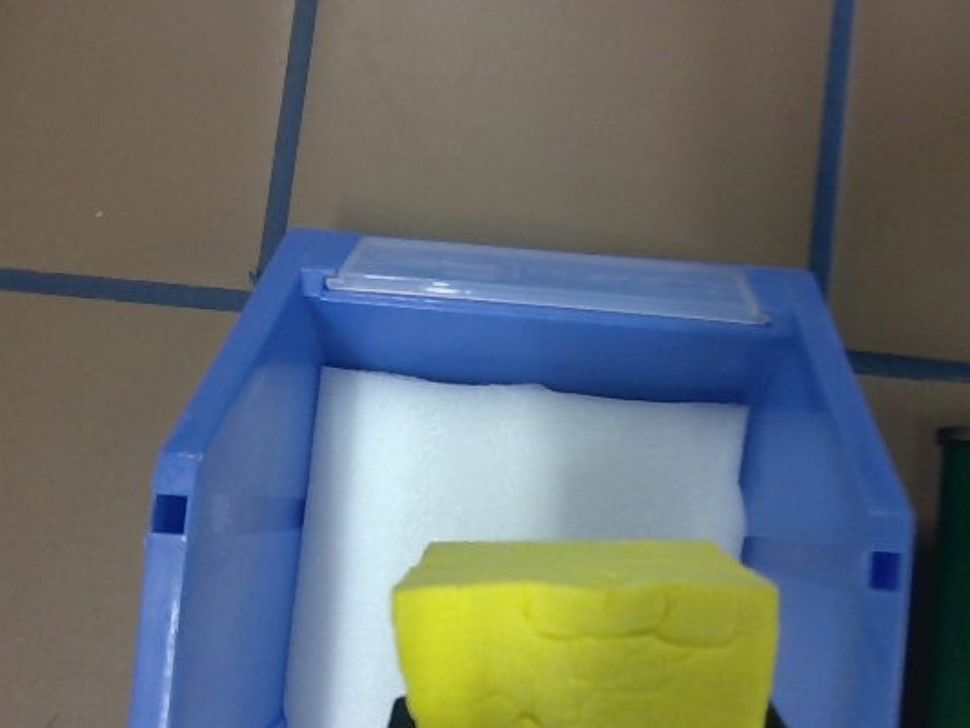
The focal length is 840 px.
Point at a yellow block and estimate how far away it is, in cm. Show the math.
Location: (590, 674)
Edge pixels: (408, 707), (768, 707)
Size in pixels = 768 − 408 = 360 px
Actual size ≈ 5.8 cm
Depth = focal length × actual size ÷ size in pixels = 840 × 5.8 ÷ 360 = 13.5 cm
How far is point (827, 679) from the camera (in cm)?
24.5
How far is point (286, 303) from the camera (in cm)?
28.1
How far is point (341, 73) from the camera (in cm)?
36.8
